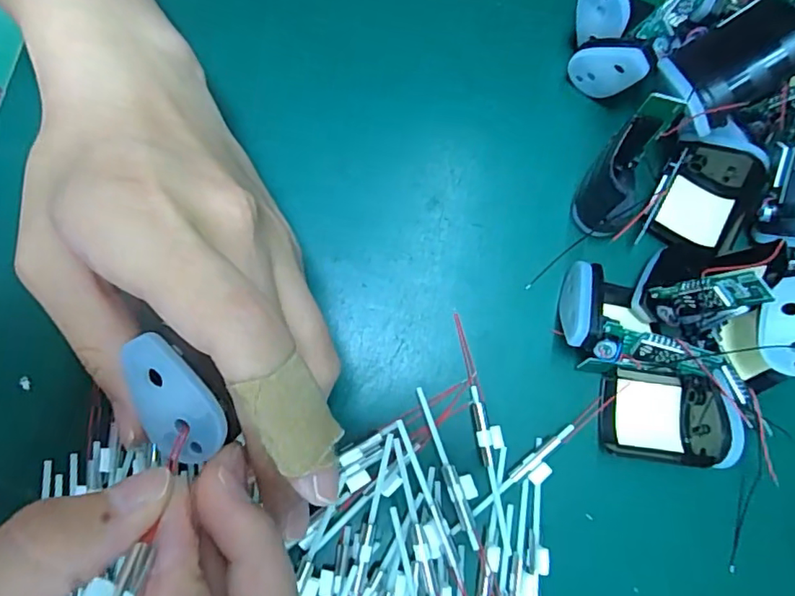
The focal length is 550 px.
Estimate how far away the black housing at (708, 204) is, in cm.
22.1
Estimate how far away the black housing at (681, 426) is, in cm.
20.4
